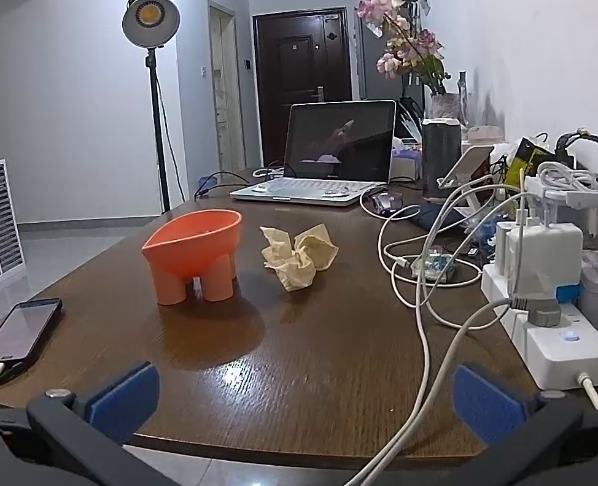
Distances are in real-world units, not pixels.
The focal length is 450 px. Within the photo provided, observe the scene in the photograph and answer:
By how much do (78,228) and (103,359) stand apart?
13.927 feet

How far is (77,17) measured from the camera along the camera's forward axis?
141.81 inches

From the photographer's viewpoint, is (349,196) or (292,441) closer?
(292,441)

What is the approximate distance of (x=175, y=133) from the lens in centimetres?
388.0

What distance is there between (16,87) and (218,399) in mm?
4838

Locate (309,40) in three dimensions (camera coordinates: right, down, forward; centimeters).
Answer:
(12.7, -262.3, 544.2)

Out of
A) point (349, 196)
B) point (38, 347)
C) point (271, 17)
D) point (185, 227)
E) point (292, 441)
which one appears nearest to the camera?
point (292, 441)

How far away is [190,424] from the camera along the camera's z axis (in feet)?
1.098

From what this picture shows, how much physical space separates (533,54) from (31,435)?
981 millimetres

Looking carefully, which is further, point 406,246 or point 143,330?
point 406,246

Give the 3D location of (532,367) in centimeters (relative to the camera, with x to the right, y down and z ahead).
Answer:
(20.3, 10.7, 34.5)

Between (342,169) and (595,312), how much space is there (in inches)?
36.43

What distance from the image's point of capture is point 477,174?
2.552 feet

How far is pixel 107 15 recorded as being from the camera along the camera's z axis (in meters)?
3.586

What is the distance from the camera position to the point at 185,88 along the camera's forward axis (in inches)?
153.42

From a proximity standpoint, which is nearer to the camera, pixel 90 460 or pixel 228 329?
pixel 90 460

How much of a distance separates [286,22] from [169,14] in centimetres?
455.2

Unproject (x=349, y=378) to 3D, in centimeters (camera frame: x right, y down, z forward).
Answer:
(4.5, 11.9, 38.3)

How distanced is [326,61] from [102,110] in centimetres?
294.1

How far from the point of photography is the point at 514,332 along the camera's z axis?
1.310 ft

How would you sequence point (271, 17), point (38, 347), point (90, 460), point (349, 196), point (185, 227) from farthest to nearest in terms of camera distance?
point (271, 17)
point (349, 196)
point (185, 227)
point (38, 347)
point (90, 460)

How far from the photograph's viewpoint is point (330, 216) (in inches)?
36.97

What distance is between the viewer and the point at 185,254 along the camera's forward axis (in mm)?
526
